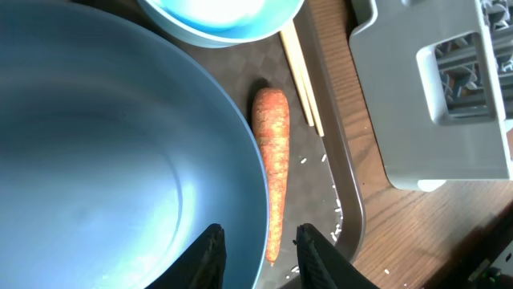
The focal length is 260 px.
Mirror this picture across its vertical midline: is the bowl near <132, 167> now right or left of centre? Right.
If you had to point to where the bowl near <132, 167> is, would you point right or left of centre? Left.
